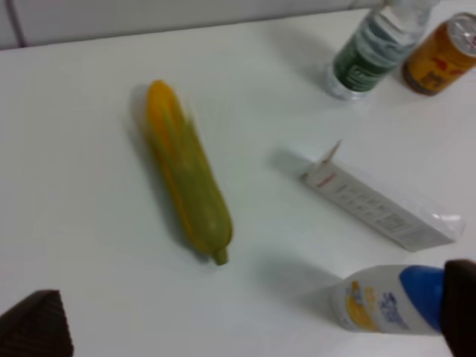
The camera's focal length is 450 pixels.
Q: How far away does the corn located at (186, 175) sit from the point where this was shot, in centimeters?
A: 39.2
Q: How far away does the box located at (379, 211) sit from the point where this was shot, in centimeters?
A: 44.4
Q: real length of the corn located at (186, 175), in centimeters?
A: 18.2
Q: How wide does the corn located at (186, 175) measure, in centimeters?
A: 4.5
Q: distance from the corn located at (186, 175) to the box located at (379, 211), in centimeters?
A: 19.4
